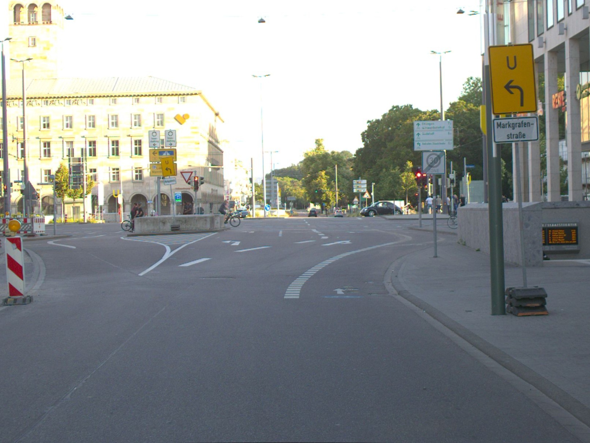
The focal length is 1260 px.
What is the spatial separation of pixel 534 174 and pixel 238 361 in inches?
2613

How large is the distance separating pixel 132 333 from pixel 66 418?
617cm

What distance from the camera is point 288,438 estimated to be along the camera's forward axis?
823 cm

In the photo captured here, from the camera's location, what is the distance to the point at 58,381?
428 inches

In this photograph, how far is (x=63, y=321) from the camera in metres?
17.2

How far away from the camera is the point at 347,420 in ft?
29.0

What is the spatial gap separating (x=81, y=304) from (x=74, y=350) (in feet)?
24.0

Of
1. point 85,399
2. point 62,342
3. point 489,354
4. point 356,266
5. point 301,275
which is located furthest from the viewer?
point 356,266

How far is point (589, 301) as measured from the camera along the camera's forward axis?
18.3 meters

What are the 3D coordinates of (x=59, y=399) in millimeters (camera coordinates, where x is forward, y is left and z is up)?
(9889, 1850, -1383)

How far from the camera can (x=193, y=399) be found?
389 inches

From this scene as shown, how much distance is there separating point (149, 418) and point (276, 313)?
29.6 ft

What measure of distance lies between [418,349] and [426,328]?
8.29ft

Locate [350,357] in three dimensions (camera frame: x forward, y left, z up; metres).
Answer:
(12.52, -0.55, -1.34)

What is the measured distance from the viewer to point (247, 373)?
1131cm

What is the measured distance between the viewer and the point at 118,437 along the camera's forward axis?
821 centimetres

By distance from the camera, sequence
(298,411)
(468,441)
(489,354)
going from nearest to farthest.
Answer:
(468,441) < (298,411) < (489,354)

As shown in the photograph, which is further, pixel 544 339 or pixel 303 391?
pixel 544 339

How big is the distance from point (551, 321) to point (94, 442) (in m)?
8.73

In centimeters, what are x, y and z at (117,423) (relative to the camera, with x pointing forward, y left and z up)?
(867, 122, -138)

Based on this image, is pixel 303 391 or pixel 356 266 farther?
pixel 356 266

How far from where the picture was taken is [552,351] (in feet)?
41.1

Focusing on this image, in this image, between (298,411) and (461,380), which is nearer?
(298,411)
